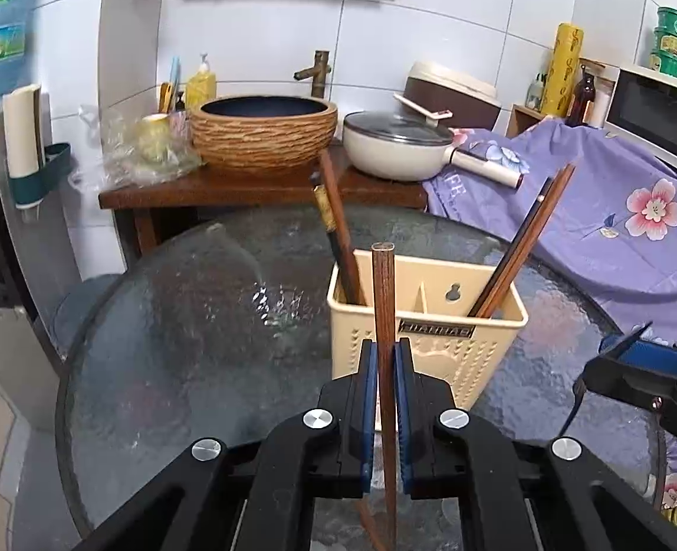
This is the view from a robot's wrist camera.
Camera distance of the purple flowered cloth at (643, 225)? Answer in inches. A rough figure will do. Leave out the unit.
25
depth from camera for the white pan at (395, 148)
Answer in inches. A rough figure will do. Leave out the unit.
30
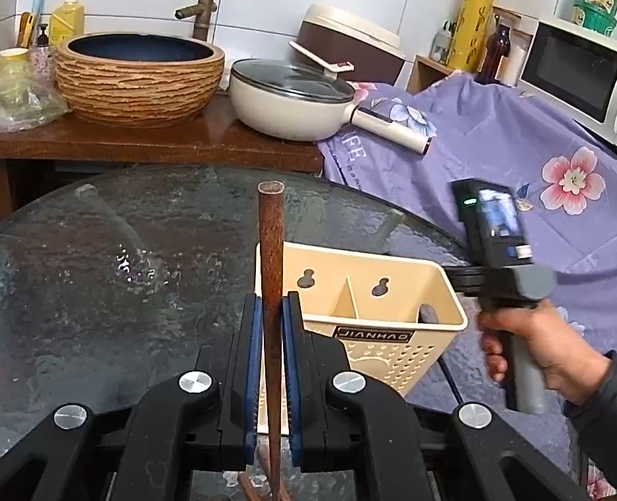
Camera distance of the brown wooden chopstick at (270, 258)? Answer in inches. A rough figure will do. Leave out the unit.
4
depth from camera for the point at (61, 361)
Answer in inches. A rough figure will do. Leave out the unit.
13
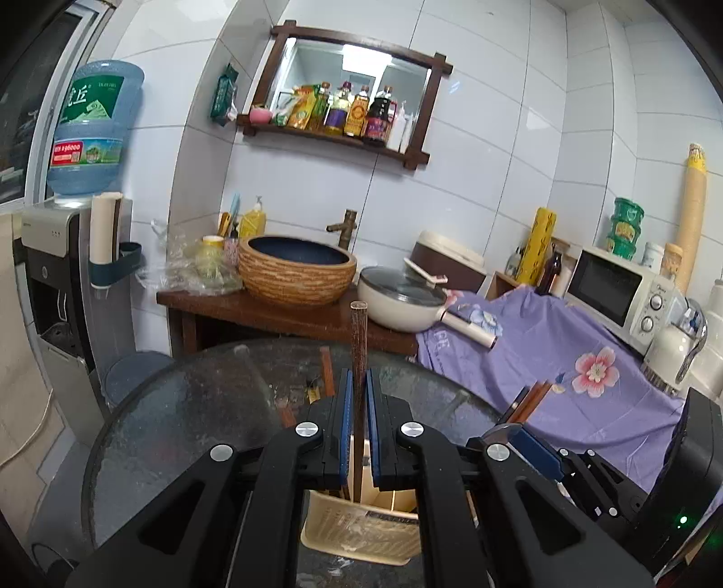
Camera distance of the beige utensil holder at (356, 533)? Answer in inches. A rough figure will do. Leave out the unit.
7
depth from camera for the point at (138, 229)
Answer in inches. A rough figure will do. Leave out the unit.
25
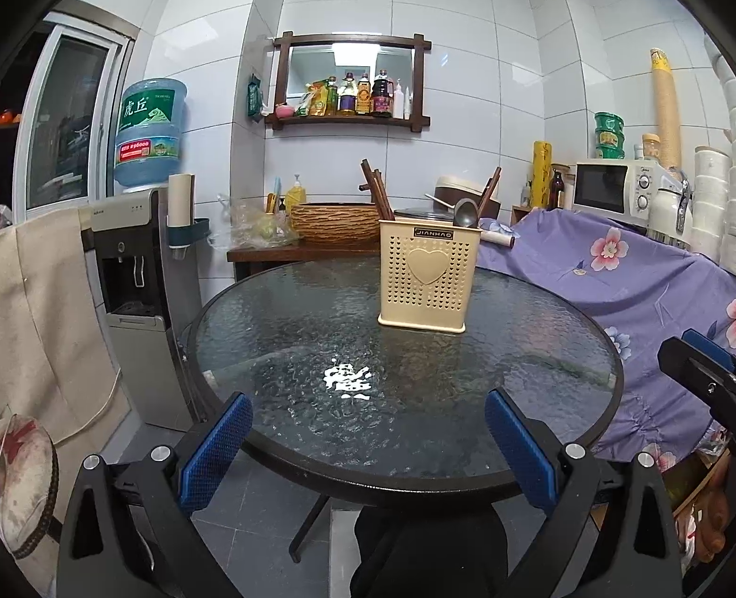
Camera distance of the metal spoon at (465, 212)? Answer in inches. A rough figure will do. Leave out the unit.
16
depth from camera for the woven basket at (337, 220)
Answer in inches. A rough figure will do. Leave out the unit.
38
